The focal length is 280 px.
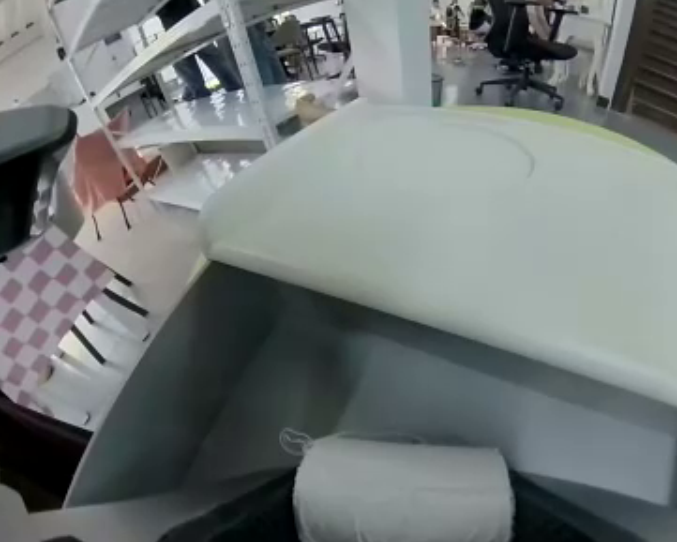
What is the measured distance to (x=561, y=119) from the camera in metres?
0.326

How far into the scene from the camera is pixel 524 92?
6.159 feet

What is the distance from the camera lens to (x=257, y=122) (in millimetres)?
936

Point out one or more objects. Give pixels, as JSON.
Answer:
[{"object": "raised lid", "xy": [548, 259]}]

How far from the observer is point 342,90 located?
3.722 ft

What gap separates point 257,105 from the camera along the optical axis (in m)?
0.887
